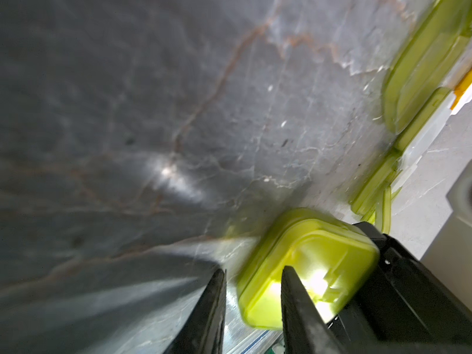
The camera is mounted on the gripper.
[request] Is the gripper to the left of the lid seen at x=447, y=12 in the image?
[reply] yes
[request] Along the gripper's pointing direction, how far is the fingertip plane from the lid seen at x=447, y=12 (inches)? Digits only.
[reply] 2
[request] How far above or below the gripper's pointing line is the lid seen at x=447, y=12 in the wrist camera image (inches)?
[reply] 4 up
